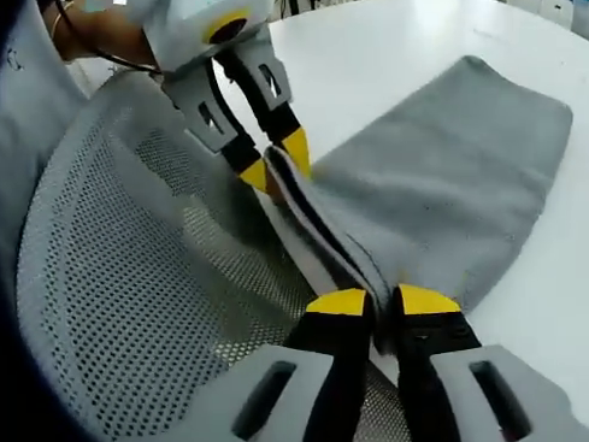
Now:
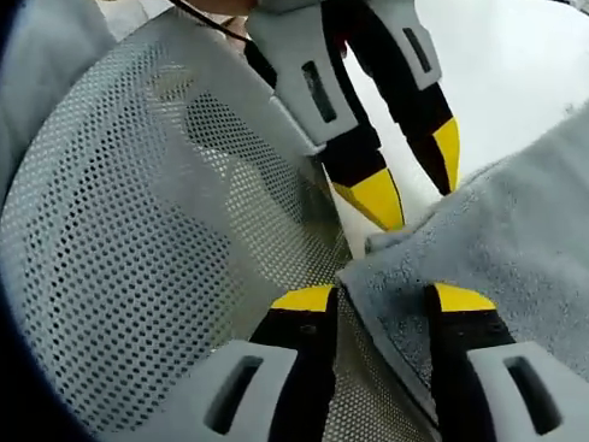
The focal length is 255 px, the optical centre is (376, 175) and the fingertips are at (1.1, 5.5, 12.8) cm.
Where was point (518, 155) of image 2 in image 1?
[378, 120]
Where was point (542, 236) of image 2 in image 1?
[404, 168]
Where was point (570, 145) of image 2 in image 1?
[431, 102]
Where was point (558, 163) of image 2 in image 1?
[418, 118]
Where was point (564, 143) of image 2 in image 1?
[424, 102]
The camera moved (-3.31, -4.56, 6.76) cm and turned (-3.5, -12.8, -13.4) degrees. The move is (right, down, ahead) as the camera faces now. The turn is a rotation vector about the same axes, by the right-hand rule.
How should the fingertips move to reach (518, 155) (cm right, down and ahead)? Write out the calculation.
Same point in image 1: (378, 120)
Lens distortion: too large to triangulate
Depth by eye ≈ 17.2 cm
Right of the camera ≈ 10.8 cm
Down from the camera ≈ -1.4 cm
Offset = (right, down, depth) - fingertips = (10.8, -1.4, 17.2) - (1.1, 5.5, 12.8) = (9.7, -6.9, 4.4) cm
Between the fingers? no
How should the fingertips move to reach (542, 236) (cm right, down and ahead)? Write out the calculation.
Same point in image 1: (404, 168)
Lens distortion: too large to triangulate
Depth by eye ≈ 13.3 cm
Right of the camera ≈ 10.5 cm
Down from the camera ≈ 3.9 cm
Offset = (right, down, depth) - fingertips = (10.5, 3.9, 13.3) - (1.1, 5.5, 12.8) = (9.4, -1.6, 0.5) cm
Between the fingers? no
